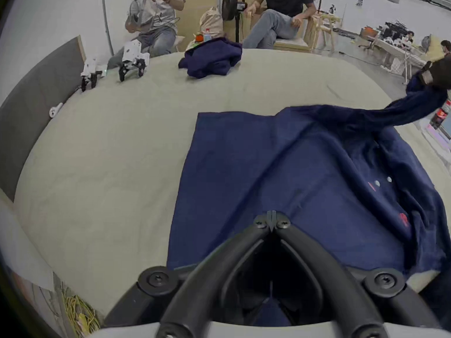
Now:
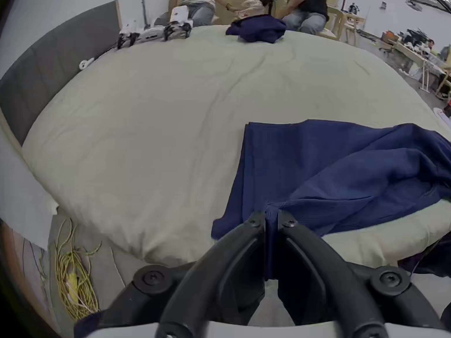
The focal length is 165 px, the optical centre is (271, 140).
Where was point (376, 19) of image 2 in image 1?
[353, 17]
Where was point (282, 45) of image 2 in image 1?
[238, 73]
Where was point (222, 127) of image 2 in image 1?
[150, 226]
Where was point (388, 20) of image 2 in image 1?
[365, 15]
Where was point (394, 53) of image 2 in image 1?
[374, 49]
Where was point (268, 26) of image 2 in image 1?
[219, 56]
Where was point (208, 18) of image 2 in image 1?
[169, 44]
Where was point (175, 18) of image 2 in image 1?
[128, 55]
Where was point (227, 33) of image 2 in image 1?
[180, 65]
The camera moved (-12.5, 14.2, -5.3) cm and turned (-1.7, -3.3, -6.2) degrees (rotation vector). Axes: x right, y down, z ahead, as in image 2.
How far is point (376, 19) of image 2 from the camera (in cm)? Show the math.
Match in image 1: (353, 17)
Lens distortion: too large to triangulate
Depth ~ 497.6 cm
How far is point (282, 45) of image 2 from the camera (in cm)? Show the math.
Match in image 1: (238, 73)
Lens distortion: too large to triangulate
Depth ~ 64.7 cm
